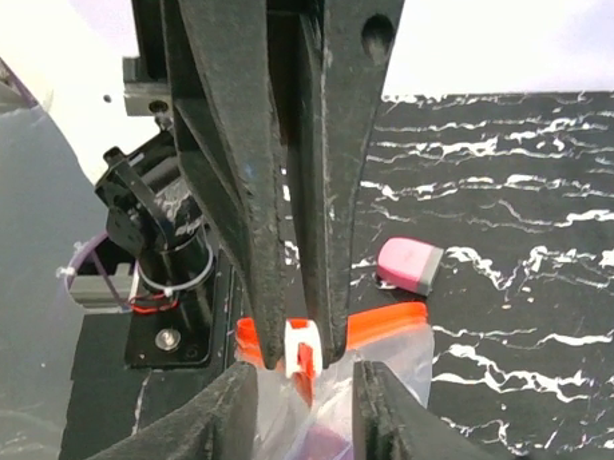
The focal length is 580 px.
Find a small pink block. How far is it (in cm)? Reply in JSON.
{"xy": [407, 257], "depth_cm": 51.0}
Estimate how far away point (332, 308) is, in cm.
14.6
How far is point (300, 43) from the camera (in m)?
0.137
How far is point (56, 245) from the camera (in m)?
0.546
